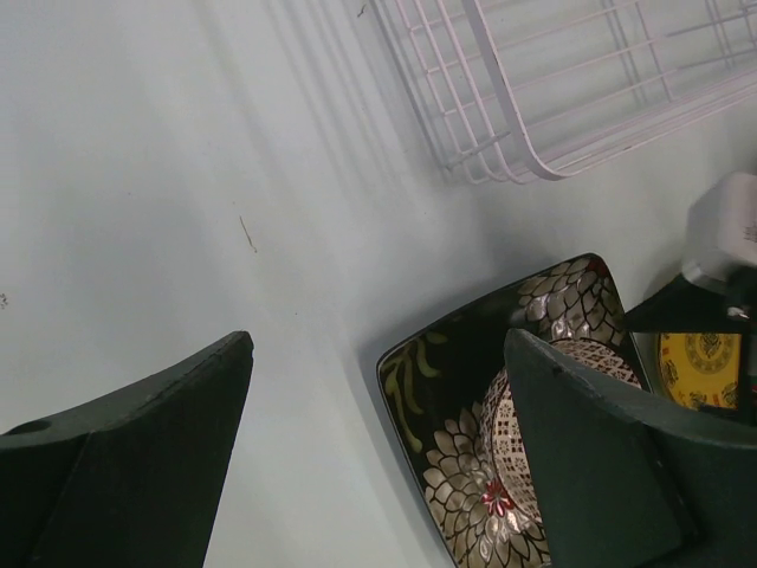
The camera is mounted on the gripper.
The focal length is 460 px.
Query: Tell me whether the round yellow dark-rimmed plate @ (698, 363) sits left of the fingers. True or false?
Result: False.
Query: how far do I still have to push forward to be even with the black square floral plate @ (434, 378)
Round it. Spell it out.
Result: Three inches.
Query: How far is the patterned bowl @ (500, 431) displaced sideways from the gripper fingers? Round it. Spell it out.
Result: Right three inches.
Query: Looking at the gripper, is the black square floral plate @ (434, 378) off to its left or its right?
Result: Right.
